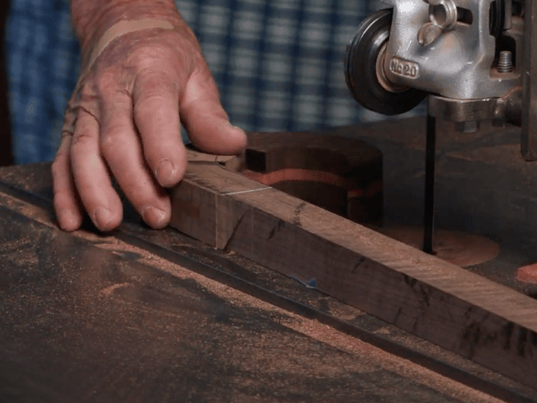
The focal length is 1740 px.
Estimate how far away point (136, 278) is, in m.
1.13
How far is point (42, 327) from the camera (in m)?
1.06
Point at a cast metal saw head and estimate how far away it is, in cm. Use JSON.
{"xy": [444, 27], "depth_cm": 107.9}
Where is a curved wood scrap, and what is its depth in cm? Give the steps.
Location: (320, 170)
Opposite edges: (247, 147), (380, 190)
Apparent span = sqrt((380 - 247)**2 + (190 - 147)**2) = 140 px
Real span ~ 10.2 cm
Depth = focal length * real span / apparent span = 1740 * 10.2 / 140 = 126.8 cm
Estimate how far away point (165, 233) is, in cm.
122.0
